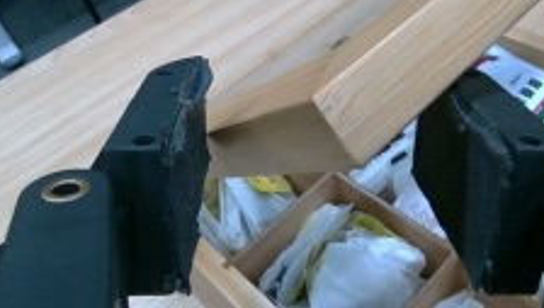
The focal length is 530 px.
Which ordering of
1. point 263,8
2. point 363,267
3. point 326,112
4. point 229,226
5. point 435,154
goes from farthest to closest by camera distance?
point 263,8
point 229,226
point 363,267
point 435,154
point 326,112

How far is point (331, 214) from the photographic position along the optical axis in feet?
0.820

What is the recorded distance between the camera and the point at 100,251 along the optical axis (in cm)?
6.3

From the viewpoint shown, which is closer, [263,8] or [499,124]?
[499,124]

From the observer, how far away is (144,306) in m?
0.308

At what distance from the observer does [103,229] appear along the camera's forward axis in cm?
6.6

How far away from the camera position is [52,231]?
0.065 m

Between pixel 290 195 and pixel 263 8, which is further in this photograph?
pixel 263 8

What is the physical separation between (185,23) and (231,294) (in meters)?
0.334

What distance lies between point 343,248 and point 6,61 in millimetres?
1638

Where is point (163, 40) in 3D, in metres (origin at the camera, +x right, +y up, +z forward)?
(-0.100, 0.106, 0.481)

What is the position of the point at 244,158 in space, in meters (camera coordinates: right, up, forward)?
(-0.006, -0.001, 0.116)

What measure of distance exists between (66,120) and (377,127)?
39.1 centimetres

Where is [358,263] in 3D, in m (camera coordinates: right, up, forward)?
(0.037, -0.046, 0.227)

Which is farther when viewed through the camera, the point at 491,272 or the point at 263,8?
the point at 263,8

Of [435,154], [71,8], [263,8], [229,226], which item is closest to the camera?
[435,154]

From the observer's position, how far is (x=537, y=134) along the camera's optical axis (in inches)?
3.11

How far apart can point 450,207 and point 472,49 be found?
0.095 ft

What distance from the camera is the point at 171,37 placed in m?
0.481

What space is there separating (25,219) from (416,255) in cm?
19.3

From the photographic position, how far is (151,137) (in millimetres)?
81

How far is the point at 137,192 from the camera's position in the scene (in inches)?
3.13

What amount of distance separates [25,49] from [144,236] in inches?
70.70
